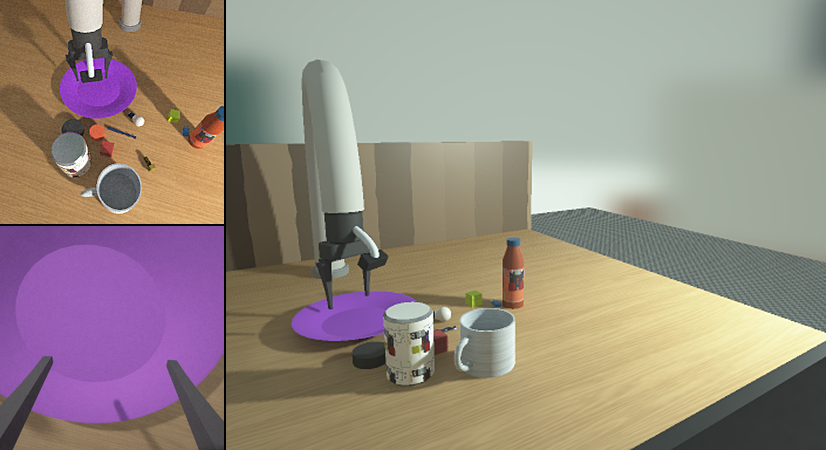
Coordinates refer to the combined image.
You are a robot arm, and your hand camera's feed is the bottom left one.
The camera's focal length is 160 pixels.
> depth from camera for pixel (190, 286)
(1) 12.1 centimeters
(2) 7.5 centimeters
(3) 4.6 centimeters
1
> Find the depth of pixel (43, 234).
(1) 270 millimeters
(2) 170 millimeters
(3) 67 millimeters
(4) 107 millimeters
4
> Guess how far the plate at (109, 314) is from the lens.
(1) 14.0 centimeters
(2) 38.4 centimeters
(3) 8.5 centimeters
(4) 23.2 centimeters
1
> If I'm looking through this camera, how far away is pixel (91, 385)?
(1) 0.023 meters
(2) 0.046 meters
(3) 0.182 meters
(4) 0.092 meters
3
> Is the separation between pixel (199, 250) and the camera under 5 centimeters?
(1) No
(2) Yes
1
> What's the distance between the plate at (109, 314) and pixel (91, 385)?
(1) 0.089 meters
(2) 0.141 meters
1
